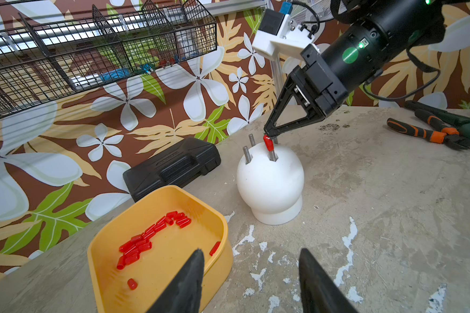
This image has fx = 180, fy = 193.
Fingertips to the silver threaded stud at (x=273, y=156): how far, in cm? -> The silver threaded stud at (x=273, y=156) lies roughly 19.0cm from the fingertips.
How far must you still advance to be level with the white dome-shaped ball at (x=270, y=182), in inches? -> To be level with the white dome-shaped ball at (x=270, y=182), the gripper must still advance 6.4in.
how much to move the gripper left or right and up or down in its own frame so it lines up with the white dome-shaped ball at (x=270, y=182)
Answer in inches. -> In the gripper's own frame, pointing the fingers straight at the white dome-shaped ball at (x=270, y=182) calls for a shift of 1.1in right and 2.6in down.
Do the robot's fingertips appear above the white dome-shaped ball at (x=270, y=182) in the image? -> No.
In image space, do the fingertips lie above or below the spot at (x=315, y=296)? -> The fingertips appear above the spot at (x=315, y=296) in the image.
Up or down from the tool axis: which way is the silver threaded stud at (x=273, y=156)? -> In the gripper's frame, the vertical direction toward the silver threaded stud at (x=273, y=156) is down.
